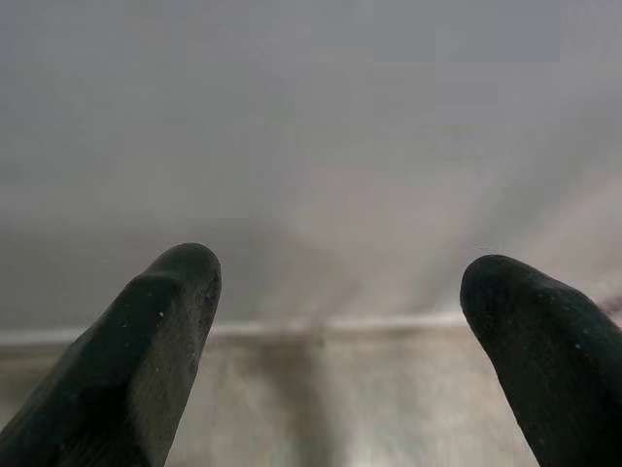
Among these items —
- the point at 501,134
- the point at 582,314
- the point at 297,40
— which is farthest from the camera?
the point at 501,134

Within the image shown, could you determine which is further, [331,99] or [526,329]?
[331,99]

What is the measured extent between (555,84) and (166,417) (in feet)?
1.017

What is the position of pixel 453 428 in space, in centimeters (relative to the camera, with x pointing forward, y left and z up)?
(73.5, -25.9, -36.1)

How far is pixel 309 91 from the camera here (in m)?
0.261

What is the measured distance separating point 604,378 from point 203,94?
0.838 ft

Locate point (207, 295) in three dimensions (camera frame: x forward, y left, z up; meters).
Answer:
(0.093, 0.025, -0.014)

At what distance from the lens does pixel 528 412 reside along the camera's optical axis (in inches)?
2.99

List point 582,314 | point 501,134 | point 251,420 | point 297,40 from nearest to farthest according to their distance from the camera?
point 582,314
point 297,40
point 501,134
point 251,420

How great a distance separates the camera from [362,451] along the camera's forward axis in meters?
0.697

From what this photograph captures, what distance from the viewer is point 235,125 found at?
28.2 cm

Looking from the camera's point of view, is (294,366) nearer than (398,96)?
No

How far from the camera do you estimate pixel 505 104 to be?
0.284 meters

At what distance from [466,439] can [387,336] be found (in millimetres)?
231

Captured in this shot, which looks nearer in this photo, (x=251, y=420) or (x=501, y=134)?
(x=501, y=134)

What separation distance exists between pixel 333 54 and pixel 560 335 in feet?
0.707

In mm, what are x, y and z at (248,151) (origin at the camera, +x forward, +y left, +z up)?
(306, 52, 65)

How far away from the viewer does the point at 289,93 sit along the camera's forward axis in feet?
0.859

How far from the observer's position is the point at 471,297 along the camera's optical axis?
3.87 inches

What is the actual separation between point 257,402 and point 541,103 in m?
0.647

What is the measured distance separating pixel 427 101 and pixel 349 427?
62.6 centimetres

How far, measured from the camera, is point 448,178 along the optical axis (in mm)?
356

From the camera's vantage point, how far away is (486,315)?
92mm
